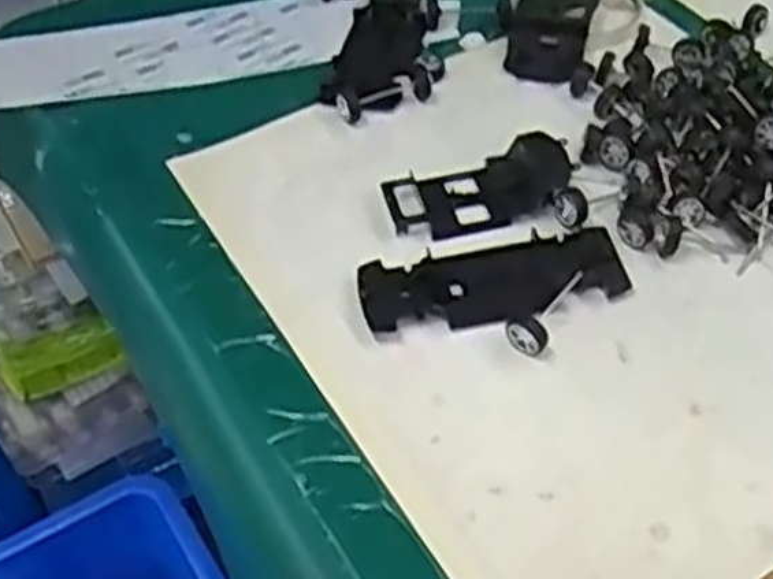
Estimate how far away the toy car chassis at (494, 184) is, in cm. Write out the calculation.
Opposite edges: (394, 227), (575, 165)
Real size ≈ 9.9 cm
Size in the image = √((575 − 394)² + (227 − 165)²) = 191 px
Focal length ≈ 1050 px
Distance = focal length × real size ÷ size in the image = 1050 × 9.9 ÷ 191 = 54.4 cm
